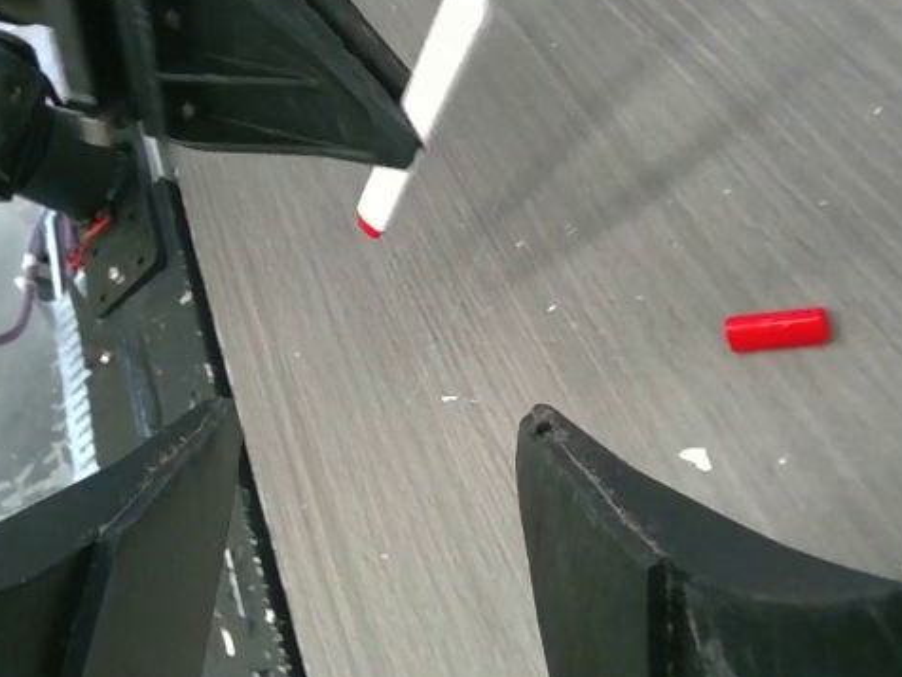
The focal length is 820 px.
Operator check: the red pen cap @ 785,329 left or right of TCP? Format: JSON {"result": "right"}
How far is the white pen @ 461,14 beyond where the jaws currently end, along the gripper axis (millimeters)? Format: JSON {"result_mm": 119}
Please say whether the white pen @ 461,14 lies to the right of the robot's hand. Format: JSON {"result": true}
